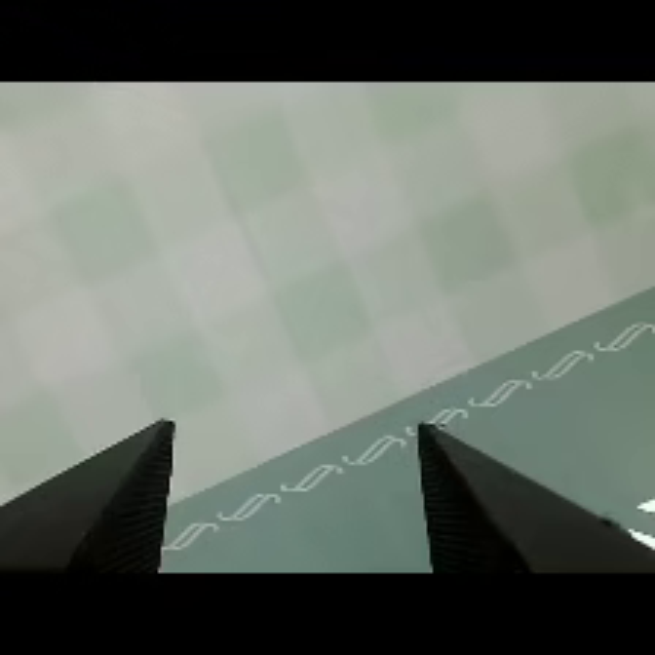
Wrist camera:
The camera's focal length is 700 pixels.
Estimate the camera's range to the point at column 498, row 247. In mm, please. 343 mm
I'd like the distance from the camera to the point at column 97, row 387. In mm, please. 340 mm
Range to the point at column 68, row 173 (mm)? 325 mm
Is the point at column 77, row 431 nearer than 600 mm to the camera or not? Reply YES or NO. YES
